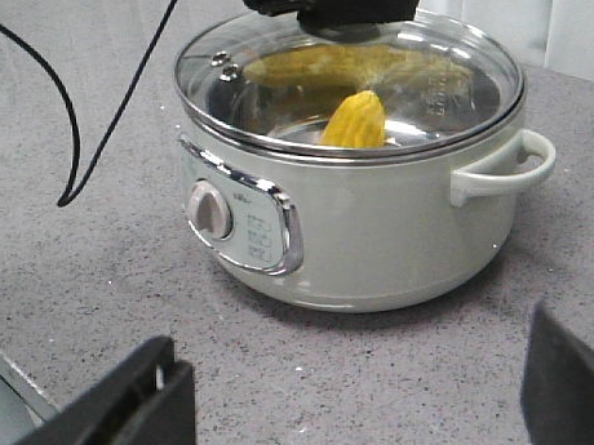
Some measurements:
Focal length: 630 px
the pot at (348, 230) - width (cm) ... 23.3
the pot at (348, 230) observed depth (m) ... 0.371
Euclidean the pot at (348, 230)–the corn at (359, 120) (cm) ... 13.5
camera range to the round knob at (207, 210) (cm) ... 40.6
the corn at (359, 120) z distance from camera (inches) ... 18.9
